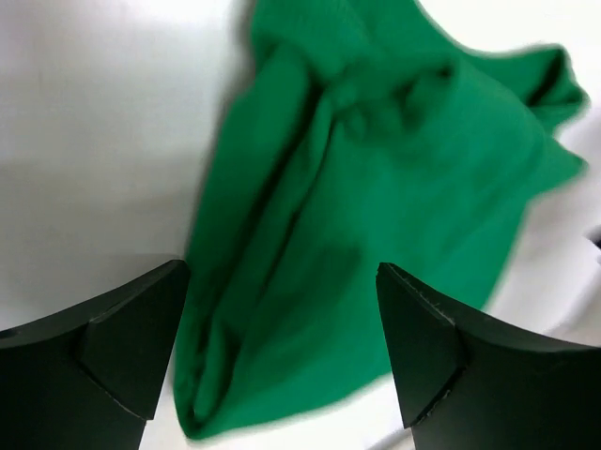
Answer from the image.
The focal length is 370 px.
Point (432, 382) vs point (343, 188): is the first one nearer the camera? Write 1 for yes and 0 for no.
1

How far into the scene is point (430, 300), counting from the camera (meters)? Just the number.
0.099

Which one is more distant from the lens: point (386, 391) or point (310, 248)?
point (386, 391)

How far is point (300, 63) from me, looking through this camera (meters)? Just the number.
0.131

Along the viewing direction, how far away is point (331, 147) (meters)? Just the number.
0.149

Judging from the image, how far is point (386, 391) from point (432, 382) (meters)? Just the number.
0.297

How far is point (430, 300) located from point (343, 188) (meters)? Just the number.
0.069

